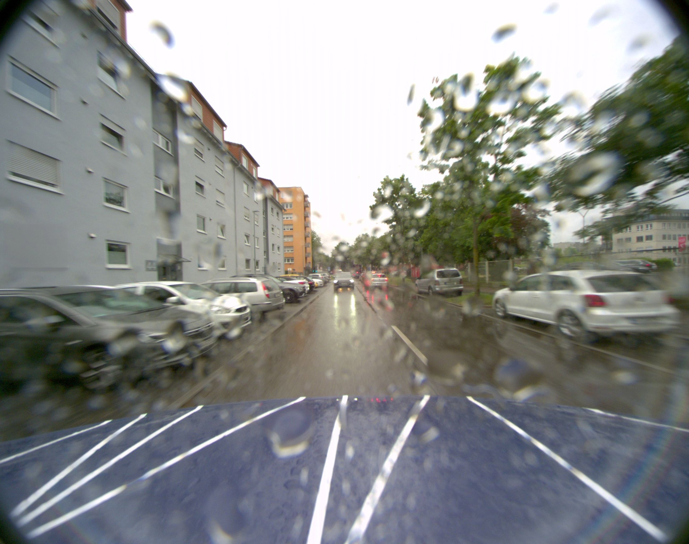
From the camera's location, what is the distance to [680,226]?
7955cm

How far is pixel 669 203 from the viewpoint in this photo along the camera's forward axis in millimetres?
8587

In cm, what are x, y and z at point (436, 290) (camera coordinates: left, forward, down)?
(-498, 1332, 85)

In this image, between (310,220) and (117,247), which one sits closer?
(117,247)

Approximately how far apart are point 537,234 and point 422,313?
1506 cm

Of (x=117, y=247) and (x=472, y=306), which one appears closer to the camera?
(x=472, y=306)

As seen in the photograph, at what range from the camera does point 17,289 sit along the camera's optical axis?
776cm

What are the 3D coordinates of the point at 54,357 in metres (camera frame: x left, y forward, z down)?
(3.88, 3.22, 1.10)

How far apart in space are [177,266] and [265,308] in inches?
444

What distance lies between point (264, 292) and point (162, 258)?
9.63 metres

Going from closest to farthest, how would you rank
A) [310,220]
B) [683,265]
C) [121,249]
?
[683,265] < [121,249] < [310,220]

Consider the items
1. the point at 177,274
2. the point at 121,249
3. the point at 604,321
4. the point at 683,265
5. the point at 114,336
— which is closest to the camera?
the point at 114,336

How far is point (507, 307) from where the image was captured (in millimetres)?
7184

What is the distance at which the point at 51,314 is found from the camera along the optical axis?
3.43 m

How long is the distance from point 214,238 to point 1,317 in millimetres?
17184

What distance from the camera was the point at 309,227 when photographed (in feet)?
236

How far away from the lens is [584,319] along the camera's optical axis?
4.78m

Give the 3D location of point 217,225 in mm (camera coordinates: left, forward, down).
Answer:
(10569, 19835, -4064)

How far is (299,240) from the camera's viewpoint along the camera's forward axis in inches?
2409

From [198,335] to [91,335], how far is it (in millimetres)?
1279

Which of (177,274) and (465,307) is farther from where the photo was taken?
(177,274)

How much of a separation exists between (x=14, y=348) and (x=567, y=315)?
9314mm

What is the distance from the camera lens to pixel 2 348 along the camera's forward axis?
10.5 ft
